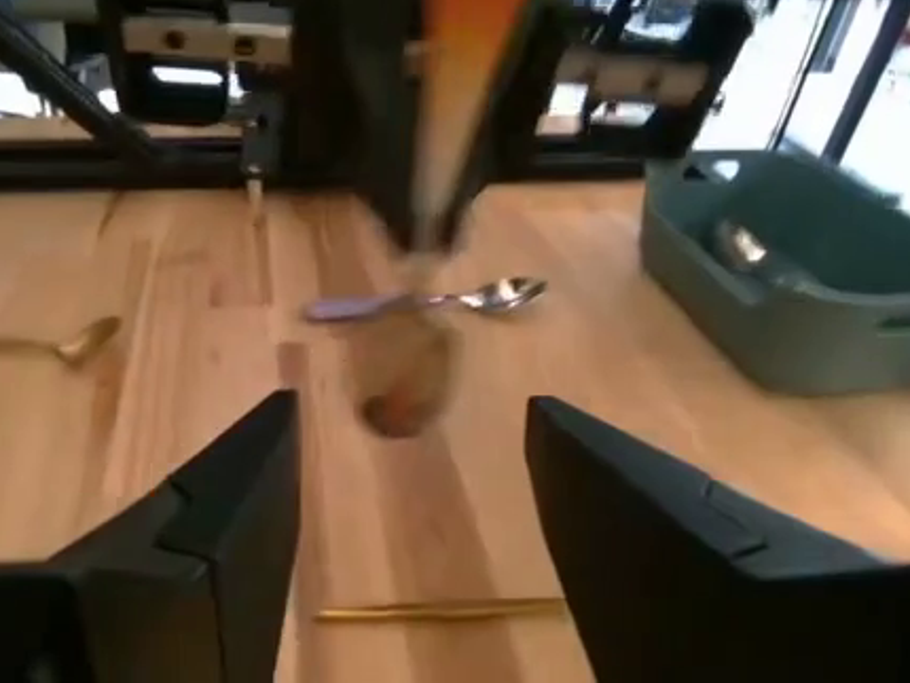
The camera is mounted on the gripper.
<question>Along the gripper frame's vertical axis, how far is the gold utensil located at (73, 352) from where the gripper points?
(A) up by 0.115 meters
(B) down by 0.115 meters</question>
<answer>(B)</answer>
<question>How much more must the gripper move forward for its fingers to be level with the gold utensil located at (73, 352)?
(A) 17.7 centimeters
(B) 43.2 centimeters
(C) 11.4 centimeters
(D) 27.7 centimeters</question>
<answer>(D)</answer>
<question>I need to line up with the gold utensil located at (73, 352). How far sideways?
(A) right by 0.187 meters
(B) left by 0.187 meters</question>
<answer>(B)</answer>
